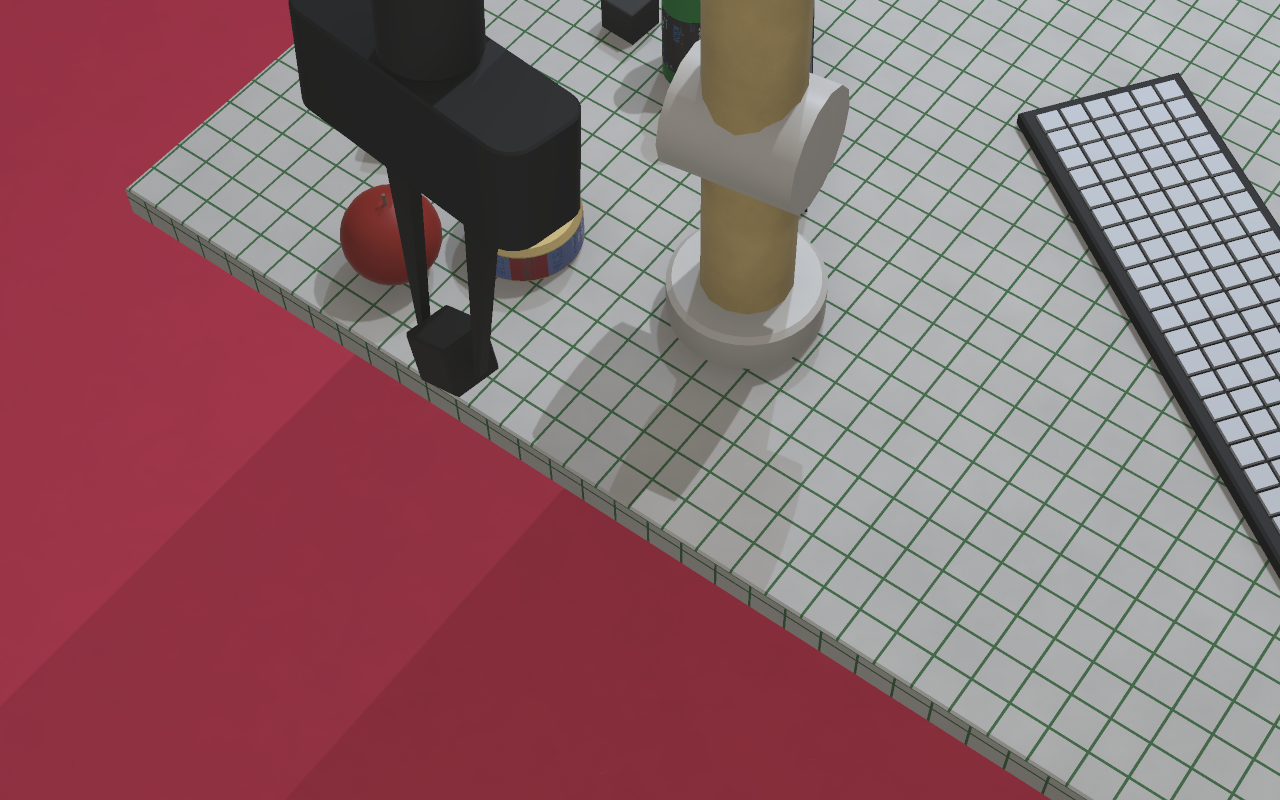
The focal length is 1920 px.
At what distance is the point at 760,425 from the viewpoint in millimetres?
1279

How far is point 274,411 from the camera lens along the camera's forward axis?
7.752 ft

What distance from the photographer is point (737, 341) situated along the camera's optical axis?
127.7 centimetres

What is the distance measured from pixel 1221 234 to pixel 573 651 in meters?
1.039

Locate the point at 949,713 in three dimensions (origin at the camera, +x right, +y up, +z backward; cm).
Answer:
(18.7, -19.0, -116.1)

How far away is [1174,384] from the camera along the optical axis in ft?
4.190

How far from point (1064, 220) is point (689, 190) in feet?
0.885

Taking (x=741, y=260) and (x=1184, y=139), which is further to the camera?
(x=1184, y=139)

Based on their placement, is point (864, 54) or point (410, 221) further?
point (864, 54)

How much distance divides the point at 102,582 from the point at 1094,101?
1334 millimetres

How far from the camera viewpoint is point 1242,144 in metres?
1.409

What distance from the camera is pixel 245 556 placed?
2.248m

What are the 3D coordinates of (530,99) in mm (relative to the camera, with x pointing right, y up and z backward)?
(-42, 115, -736)

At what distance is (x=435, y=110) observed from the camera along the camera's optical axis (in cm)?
73.1

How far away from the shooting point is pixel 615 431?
127.8 centimetres

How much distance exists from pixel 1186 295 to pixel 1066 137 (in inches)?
6.24

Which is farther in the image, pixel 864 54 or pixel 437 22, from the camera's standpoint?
pixel 864 54
